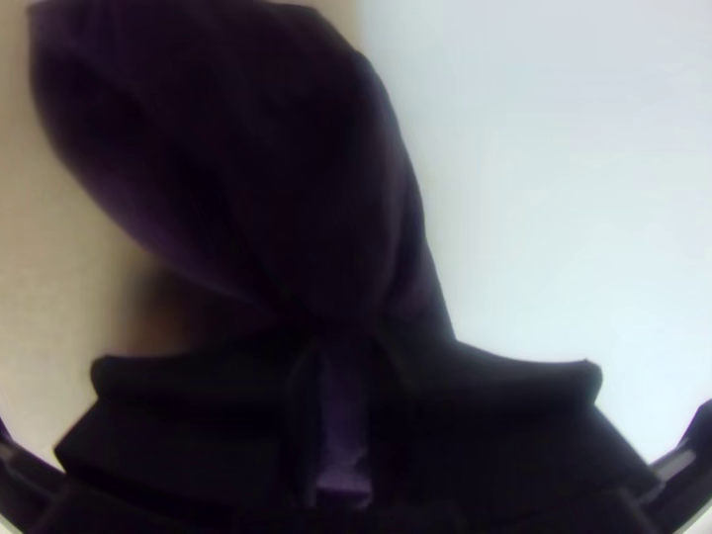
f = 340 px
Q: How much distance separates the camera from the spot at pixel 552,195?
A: 444 mm
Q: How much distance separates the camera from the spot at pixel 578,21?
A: 340 mm
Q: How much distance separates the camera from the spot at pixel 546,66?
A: 391 mm
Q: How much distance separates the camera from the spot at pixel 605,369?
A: 463 mm
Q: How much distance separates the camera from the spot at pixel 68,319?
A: 107 mm
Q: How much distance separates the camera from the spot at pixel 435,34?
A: 443 mm
